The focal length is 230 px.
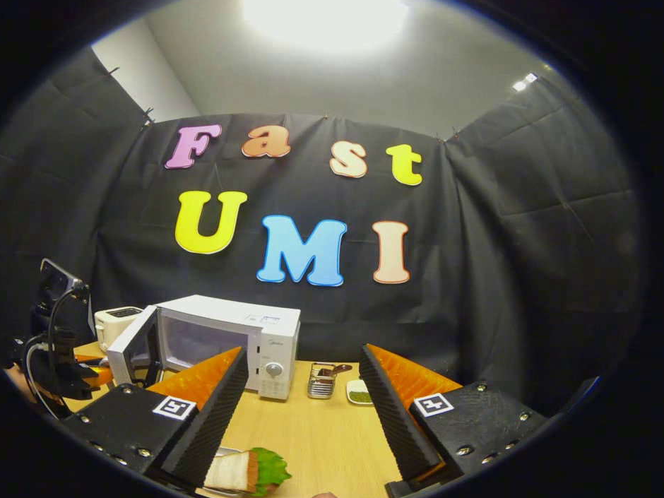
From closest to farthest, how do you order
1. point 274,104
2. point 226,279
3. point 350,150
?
point 226,279, point 350,150, point 274,104

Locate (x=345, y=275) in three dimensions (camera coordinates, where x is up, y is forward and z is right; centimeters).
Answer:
(-12.1, 91.7, 5.5)

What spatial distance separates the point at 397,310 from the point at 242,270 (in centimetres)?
67.8

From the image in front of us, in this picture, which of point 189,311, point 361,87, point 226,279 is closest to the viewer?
point 189,311

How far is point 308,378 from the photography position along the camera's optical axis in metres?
0.608

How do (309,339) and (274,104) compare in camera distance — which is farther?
(274,104)

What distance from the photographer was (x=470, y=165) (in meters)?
0.929

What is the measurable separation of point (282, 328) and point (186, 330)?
11.95 inches

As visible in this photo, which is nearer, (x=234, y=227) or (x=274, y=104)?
(x=234, y=227)

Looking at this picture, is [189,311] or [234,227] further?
[234,227]

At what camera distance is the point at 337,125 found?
3.541ft

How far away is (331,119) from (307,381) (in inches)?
54.69

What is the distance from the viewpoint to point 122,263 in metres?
0.714

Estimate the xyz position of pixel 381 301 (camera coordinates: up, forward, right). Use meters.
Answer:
(-0.251, 0.914, 0.215)

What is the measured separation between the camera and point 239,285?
0.834 metres

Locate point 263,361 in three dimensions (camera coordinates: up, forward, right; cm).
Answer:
(-30.4, 45.7, -15.5)

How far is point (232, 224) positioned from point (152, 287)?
0.494m

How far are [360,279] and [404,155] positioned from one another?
30.79 inches

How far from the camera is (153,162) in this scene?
0.819 meters

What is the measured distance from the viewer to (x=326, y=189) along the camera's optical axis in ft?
3.212

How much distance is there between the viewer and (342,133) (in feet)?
3.511

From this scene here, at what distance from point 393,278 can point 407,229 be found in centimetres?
26.5

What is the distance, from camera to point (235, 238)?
0.865 metres
